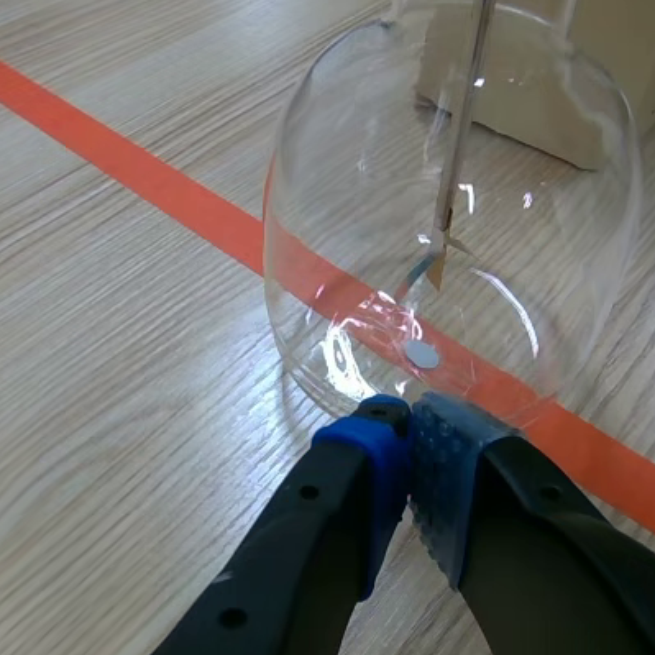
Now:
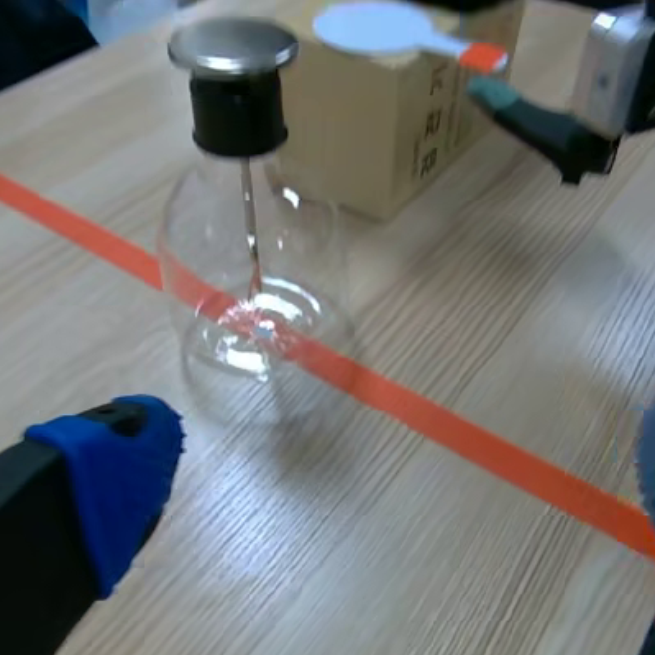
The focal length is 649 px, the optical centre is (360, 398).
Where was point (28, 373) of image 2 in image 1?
[14, 401]
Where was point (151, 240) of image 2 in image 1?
[232, 177]
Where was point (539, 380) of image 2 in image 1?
out of view
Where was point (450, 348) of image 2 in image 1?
out of view
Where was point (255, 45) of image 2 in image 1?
out of view
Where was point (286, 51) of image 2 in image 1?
out of view
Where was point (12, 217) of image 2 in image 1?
[17, 127]
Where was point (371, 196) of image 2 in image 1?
[595, 127]
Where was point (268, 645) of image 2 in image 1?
out of view
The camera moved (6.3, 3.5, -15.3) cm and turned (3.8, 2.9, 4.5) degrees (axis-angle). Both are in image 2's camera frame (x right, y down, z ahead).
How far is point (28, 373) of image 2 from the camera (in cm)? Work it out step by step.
In image 1: (14, 401)
Lens distortion: small
Without the rotation = (14, 401) rotated by (-3.8, -2.9, -4.5) degrees = (-28, 474)
Disparity in y = 474 - 373 = 101 px
Pixels from centre = 474 - 398 = 76 px
Depth = (focal length * move down - pixels from centre * move ahead) / disparity = (649 * 3.5 - 76 * (-15.3)) / 101 = (2271.5 - (-1162.8)) / 101 = 3434.3 / 101 = 34.0 cm
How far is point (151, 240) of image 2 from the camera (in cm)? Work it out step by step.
In image 1: (232, 177)
Lens distortion: small
Without the rotation = (232, 177) rotated by (-3.8, -2.9, -4.5) degrees = (185, 234)
Disparity in x = 185 - 151 = 34 px
Pixels from centre = 185 - 360 = -175 px
Depth = (focal length * move right - pixels from centre * move ahead) / disparity = (649 * 6.3 - (-175) * (-15.3)) / 34 = (4088.7 - 2677.5) / 34 = 1411.2 / 34 = 41.5 cm
